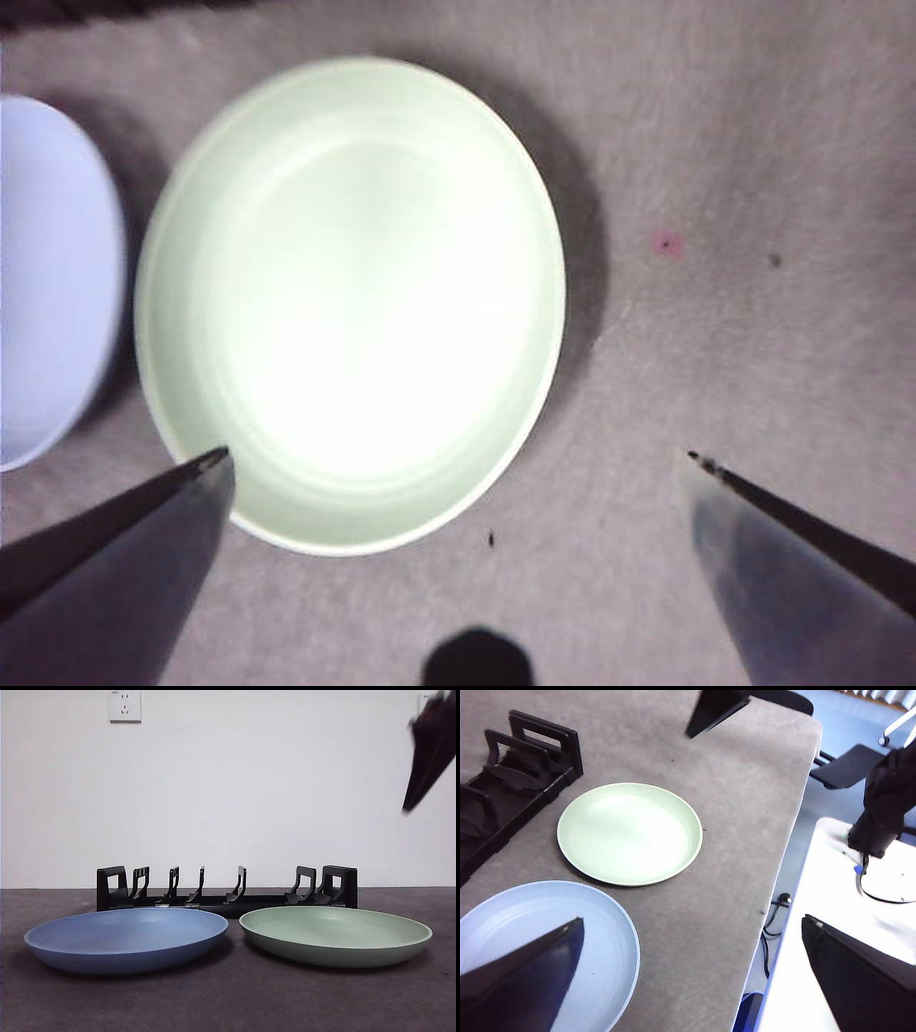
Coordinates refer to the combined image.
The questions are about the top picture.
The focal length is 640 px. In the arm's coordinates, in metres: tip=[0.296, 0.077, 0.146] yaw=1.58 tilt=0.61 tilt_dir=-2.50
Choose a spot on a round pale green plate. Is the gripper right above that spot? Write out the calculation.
Round pale green plate: pixel (352, 300)
Going straight down, the gripper lands at: (598, 455)
Gap right in the image ~ -0.106 m
Gap up in the image ~ 0.064 m
Image right, in the arm's axes = (cos(yaw), sin(yaw)) = (cos(1.58), sin(1.58)) = (-0.009, 1.000)
Image up, in the arm's axes = (-sin(yaw), cos(yaw)) = (-1.000, -0.009)
Move = gap right * image right + gap up * image up = -0.106 * (-0.009, 1.000) + 0.064 * (-1.000, -0.009) = (-0.063, -0.107) m
Goal = tip + move = (0.296, 0.077) + (-0.063, -0.107) = (0.233, -0.030) m
Distance to move = sqrt((-0.063)**2 + (-0.107)**2) = 0.124 m
Lined up (within 0.02 m)? 0.124 >= 0.02, so no
